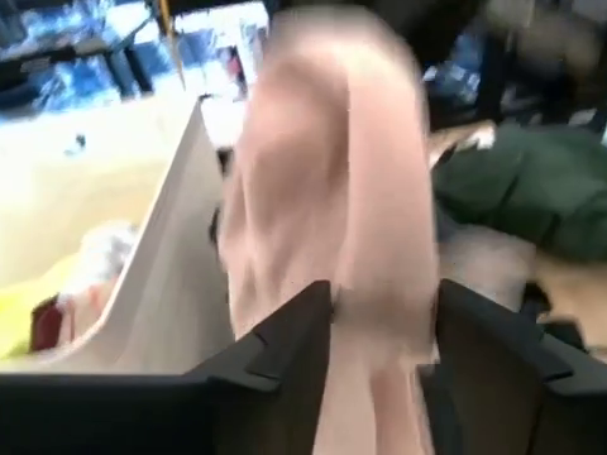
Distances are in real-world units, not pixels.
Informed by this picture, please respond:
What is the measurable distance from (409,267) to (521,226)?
1.312ft

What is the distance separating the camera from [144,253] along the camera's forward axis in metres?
0.269

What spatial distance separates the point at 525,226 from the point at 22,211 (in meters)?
0.615

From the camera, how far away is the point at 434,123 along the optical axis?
0.744 meters

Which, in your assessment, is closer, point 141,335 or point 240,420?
point 240,420

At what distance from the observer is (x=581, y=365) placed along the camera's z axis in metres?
0.057

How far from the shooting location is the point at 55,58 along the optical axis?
1.885 metres

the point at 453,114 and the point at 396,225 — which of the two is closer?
the point at 396,225

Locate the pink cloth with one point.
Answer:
(347,215)

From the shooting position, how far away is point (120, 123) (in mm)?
509

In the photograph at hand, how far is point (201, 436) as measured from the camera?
0.036 meters

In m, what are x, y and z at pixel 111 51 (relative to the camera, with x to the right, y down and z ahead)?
(-0.844, -0.782, 1.881)

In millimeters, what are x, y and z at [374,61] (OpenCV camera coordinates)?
(20, -46, 111)

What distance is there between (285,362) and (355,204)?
0.048 meters

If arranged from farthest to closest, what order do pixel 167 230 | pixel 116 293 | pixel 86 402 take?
pixel 167 230, pixel 116 293, pixel 86 402

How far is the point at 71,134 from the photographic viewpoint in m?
0.514

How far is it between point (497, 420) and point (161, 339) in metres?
0.250

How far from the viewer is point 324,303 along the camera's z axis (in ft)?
0.293
